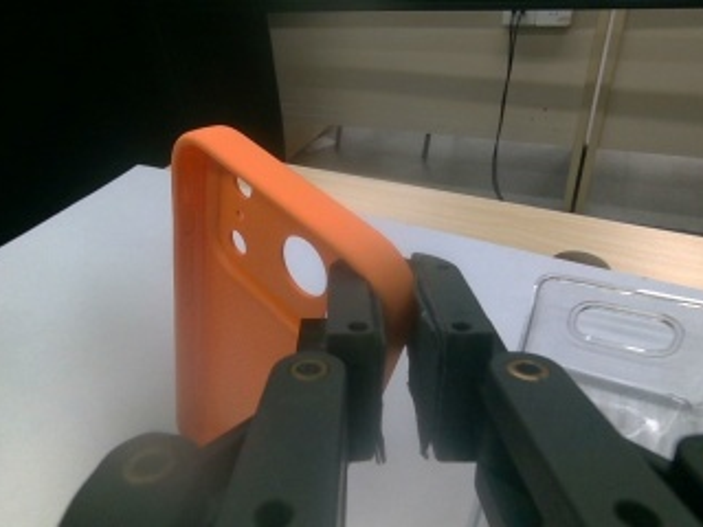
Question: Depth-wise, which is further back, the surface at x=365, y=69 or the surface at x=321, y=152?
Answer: the surface at x=321, y=152

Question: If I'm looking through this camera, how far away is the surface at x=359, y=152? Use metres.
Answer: 2.14 m

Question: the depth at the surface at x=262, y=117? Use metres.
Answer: 1.45 m

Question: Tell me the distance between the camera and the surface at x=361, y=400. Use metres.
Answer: 0.08 m

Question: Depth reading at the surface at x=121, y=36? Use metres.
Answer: 1.36 m

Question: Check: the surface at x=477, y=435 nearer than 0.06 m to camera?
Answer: no

